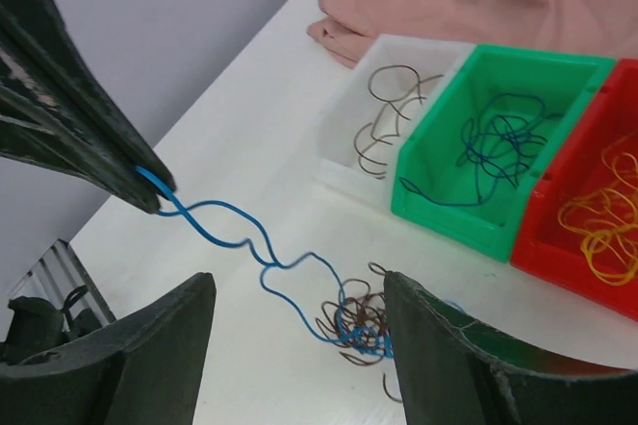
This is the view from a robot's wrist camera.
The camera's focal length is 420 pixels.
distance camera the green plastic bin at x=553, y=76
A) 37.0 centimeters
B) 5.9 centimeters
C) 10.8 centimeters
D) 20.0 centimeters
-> A)
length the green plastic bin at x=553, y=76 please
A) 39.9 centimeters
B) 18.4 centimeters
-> B)
